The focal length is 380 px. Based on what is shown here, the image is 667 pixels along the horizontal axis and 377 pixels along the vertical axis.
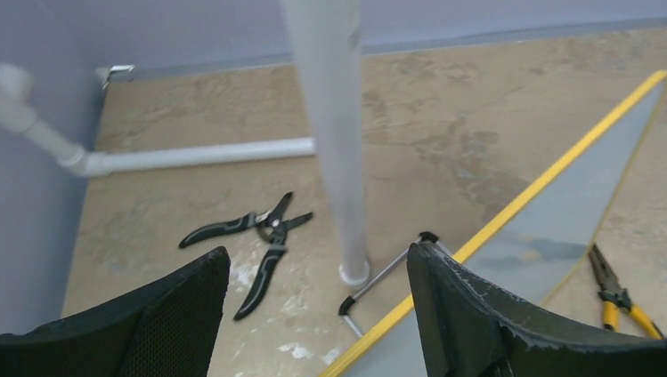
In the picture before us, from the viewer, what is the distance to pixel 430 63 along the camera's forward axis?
621 mm

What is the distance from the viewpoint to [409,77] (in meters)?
0.61

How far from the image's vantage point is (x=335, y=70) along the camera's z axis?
0.14 m

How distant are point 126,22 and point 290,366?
55.2 centimetres

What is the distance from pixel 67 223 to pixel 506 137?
629 mm

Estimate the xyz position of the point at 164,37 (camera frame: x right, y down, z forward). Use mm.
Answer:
(-272, -243, 619)

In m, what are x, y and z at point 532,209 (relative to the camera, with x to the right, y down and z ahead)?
(0.116, 0.012, 0.218)

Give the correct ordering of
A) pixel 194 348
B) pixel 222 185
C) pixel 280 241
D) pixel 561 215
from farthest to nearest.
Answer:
pixel 222 185, pixel 280 241, pixel 561 215, pixel 194 348

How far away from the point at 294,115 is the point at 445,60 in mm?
267

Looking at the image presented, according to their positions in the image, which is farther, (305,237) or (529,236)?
(305,237)

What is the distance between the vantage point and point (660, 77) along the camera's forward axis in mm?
240

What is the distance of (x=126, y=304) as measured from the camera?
0.09 m

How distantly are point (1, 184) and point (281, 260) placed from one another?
1.076 ft

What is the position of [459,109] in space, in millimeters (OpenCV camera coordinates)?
(192, -121, 577)

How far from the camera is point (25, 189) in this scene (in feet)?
1.55

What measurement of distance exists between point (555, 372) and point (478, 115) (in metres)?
0.57

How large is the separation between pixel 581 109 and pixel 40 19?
2.624 ft

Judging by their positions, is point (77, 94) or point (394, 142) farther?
point (77, 94)

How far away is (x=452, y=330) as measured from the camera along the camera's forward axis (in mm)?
92

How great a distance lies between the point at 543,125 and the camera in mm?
558

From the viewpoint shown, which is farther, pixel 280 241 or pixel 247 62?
pixel 247 62

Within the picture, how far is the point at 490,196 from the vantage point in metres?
0.51

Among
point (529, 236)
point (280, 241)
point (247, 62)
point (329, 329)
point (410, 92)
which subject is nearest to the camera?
point (529, 236)
